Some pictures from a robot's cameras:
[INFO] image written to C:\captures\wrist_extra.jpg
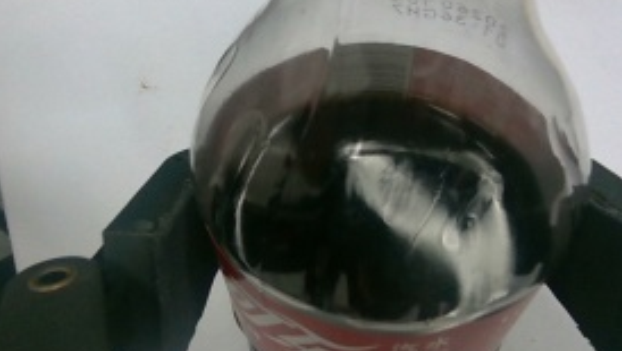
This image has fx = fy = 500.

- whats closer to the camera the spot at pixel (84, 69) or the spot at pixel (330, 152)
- the spot at pixel (330, 152)
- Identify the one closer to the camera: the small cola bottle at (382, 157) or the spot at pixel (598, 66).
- the small cola bottle at (382, 157)
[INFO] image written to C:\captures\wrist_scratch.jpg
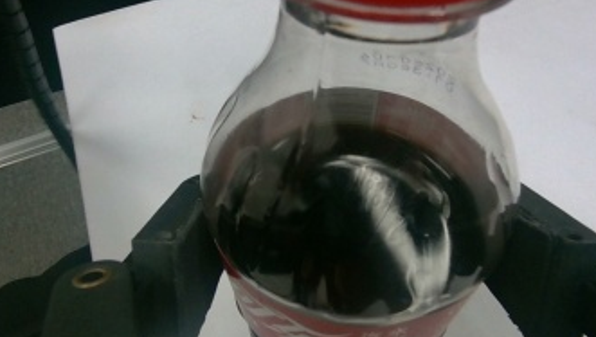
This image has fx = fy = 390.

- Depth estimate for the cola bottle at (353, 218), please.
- 0.069 metres
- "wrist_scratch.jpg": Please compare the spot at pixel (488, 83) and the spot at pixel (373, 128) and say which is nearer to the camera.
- the spot at pixel (373, 128)
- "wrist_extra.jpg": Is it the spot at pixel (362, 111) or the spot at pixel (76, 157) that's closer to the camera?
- the spot at pixel (362, 111)
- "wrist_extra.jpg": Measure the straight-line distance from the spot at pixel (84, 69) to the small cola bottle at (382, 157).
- 0.284 metres
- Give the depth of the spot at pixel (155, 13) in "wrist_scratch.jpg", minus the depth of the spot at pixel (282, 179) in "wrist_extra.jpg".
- 0.333 metres
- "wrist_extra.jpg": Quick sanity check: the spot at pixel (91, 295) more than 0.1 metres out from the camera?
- nope
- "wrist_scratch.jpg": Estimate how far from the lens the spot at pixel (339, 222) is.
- 0.069 metres
